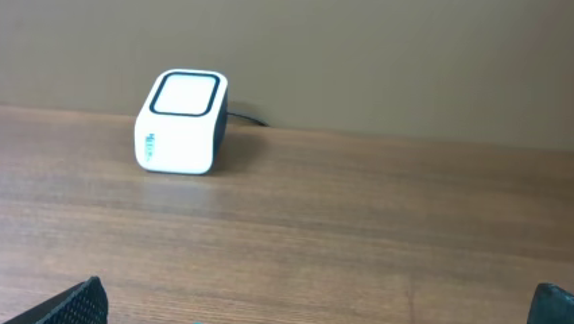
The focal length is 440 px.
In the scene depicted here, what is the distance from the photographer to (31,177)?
500mm

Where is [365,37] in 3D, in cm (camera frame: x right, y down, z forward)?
(10.6, -16.6, 57.0)

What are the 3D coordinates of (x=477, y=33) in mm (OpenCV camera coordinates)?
(250, -169, 548)

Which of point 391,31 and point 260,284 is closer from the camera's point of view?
point 260,284

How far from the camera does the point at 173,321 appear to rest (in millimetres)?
328

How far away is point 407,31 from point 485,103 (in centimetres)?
15.3

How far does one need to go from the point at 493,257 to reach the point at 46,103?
0.65m

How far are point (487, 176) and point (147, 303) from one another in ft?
1.35

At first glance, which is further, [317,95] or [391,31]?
[317,95]

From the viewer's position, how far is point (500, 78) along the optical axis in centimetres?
57.3

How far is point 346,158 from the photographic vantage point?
1.856 ft

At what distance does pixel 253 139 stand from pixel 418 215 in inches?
9.99

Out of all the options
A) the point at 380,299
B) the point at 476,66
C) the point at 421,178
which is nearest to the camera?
the point at 380,299

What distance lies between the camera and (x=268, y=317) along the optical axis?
0.33 metres

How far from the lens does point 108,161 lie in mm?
539

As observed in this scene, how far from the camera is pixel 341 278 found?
370 mm

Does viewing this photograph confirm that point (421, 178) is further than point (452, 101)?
No

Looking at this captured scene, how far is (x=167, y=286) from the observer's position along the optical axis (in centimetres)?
35.8

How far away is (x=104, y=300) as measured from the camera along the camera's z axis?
0.328 feet

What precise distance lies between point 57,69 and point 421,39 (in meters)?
0.52

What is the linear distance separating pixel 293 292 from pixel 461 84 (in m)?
0.39

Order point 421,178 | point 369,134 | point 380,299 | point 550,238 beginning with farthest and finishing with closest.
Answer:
point 369,134, point 421,178, point 550,238, point 380,299

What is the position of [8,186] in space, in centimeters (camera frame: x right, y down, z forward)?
(-29.3, 2.6, 48.2)
